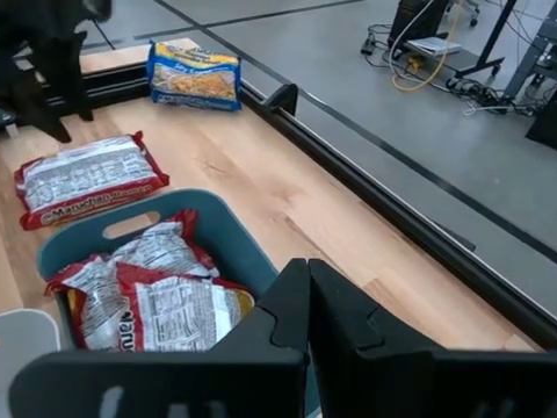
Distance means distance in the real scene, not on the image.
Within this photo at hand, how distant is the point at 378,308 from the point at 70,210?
14.05 inches

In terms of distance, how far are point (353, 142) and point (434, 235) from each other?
1.910 meters

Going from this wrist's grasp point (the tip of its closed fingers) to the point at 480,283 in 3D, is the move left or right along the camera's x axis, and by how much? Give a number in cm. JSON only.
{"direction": "right", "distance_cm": 19.4}

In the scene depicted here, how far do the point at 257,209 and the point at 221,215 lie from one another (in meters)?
0.116

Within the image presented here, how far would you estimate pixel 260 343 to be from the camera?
2.42 inches

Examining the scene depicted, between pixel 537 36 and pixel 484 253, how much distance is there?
180.0 centimetres

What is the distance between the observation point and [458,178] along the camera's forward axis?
2.125 meters

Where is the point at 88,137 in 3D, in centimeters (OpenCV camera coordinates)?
(-25.1, -9.4, 49.6)

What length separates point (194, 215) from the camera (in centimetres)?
33.2

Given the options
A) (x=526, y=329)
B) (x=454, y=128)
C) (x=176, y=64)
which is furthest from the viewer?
(x=454, y=128)

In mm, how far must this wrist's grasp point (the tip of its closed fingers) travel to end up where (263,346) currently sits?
50

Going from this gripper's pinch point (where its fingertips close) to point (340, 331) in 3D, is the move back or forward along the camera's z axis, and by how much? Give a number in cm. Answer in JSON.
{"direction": "back", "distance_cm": 4.0}

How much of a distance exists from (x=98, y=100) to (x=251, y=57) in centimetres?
262.7

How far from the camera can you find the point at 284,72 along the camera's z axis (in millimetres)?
2822

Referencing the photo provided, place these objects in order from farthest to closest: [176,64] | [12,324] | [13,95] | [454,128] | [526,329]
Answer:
[454,128], [176,64], [526,329], [13,95], [12,324]

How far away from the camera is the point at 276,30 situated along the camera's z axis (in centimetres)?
344.5

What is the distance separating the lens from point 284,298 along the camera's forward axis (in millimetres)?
79

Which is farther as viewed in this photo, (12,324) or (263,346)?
(12,324)

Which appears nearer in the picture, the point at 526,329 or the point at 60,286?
the point at 60,286

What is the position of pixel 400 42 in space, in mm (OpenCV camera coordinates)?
(981, -1337, 3065)

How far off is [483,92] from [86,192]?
123.64 inches

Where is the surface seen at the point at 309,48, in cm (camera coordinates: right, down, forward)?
(25.9, -136.4, 323.3)

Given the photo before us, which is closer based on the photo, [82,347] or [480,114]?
[82,347]

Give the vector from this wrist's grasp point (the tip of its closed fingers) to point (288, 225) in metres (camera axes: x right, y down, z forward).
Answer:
(0.002, -0.001, 0.314)

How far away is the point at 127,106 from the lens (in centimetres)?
56.4

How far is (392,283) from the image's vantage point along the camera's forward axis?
38.1 cm

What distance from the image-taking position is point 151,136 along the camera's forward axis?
20.26 inches
